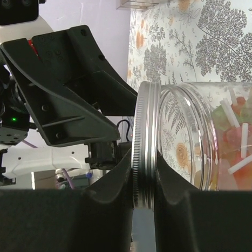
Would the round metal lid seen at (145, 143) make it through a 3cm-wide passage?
Yes
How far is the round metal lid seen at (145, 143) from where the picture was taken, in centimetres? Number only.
10
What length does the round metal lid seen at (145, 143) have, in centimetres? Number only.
7
